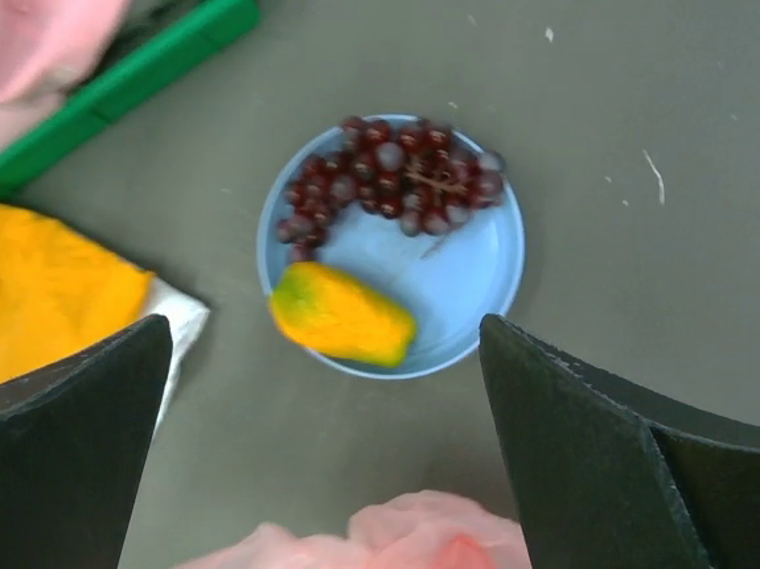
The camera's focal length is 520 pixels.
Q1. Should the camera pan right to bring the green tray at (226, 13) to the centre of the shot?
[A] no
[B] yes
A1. A

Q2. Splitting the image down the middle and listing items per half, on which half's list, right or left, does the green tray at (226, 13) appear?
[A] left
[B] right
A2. A

